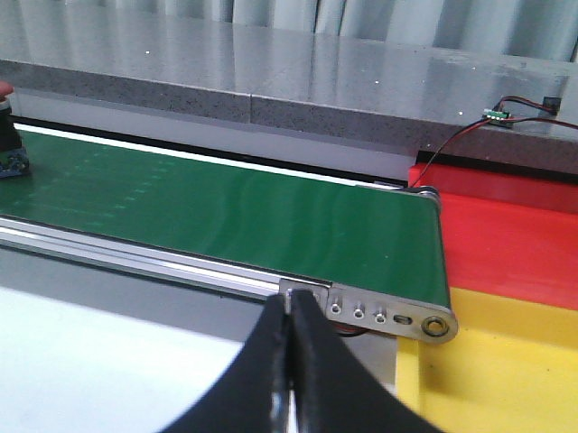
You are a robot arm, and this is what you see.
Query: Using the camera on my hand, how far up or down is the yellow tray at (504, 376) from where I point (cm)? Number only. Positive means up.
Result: -15.6
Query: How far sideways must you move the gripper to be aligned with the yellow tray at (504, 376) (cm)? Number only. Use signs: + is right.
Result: 15.2
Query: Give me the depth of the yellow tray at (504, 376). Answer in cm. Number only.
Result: 32.1
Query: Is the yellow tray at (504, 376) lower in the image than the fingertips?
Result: yes
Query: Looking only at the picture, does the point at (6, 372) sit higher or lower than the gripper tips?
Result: lower
